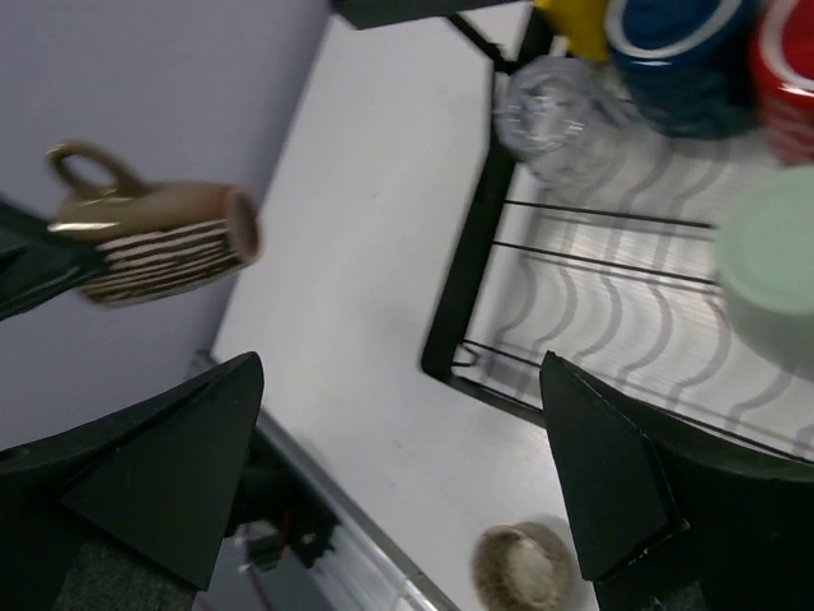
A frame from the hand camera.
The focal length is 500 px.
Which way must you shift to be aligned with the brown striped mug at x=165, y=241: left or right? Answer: left
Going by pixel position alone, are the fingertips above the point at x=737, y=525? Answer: Yes
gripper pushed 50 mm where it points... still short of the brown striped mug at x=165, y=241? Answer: Yes
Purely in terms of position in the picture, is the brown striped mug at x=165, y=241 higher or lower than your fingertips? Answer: Higher
